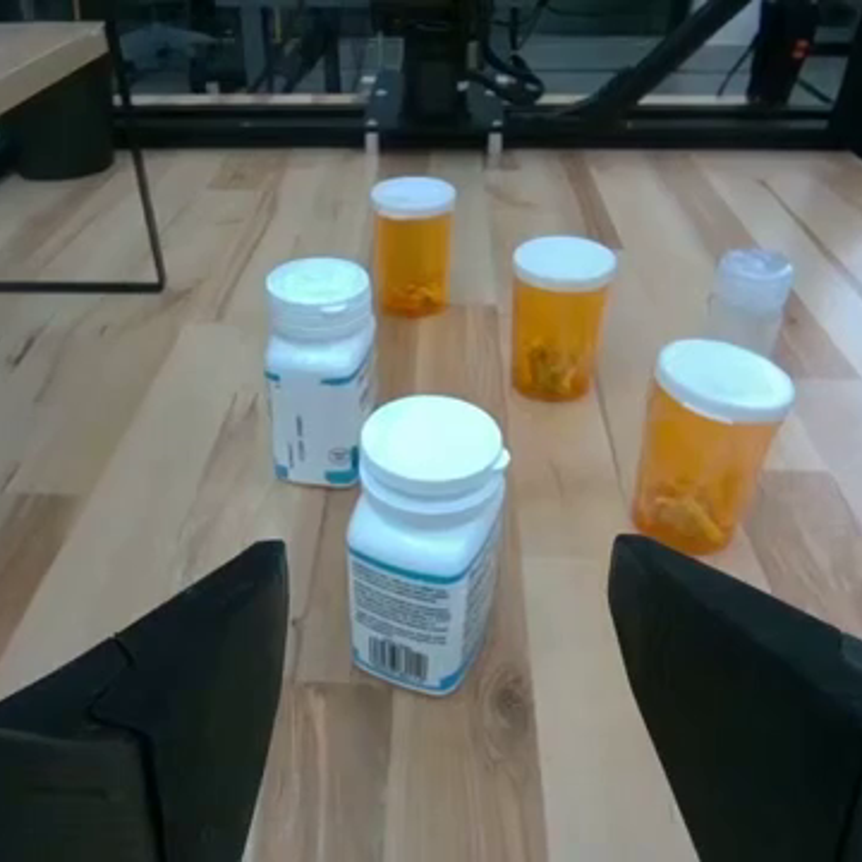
**Reading the scene right to left like a line of text, which comes first, the white bottle at <425, 527> or the white cap at <721, 381>?**
the white cap

**Suppose this photo were printed on window glass so it reads correctly from indoors. Seen from outdoors, is the white cap at <721, 381> to the right or left of the white bottle at <425, 527>?**
left

**Calling sorted(objects, key=lambda o: o.y) on pixel coordinates with y pointing down, which is last, the white cap at <721, 381> or the white bottle at <425, 527>?**
the white bottle

